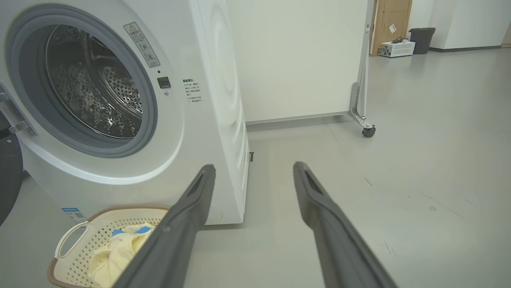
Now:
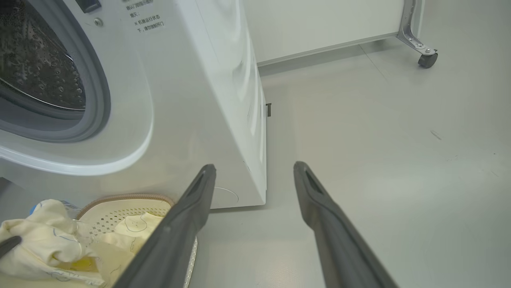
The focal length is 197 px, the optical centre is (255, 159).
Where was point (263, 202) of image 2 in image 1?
[241, 221]
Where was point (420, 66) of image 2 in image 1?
[364, 136]
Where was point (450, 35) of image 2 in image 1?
[388, 116]
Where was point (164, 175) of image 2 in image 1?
[171, 189]
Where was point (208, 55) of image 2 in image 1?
[220, 117]
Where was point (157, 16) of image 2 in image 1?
[200, 96]
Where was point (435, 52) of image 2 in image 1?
[373, 126]
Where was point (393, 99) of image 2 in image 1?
[343, 156]
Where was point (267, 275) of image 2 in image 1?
[239, 276]
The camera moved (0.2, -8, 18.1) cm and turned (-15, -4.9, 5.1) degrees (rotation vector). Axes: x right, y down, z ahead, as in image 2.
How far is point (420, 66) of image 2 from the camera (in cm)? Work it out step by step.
In image 1: (364, 136)
Lens distortion: too large to triangulate
Depth by eye ≈ 74.9 cm
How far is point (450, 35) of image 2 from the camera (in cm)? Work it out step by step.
In image 1: (388, 116)
Lens distortion: too large to triangulate
Depth by eye ≈ 83.6 cm
